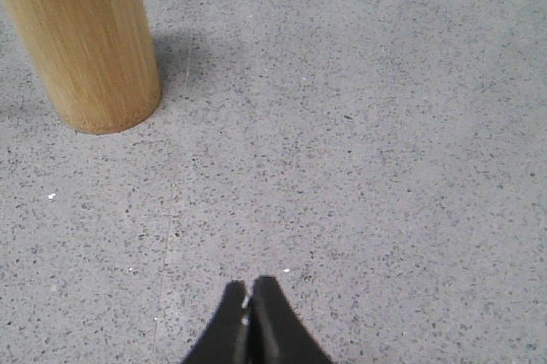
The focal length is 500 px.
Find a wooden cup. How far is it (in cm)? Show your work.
Position in the image: (72, 0)
Opposite edges: (25, 45), (146, 19)
Size in pixels = sqrt((146 - 25)**2 + (45 - 19)**2) = 124 px
Physical size ~ 7.5 cm
Distance from the camera = focal length * physical size / size in pixels = 500 * 7.5 / 124 = 30.2 cm
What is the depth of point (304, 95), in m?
0.381
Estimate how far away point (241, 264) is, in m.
0.294
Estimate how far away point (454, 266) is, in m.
0.290
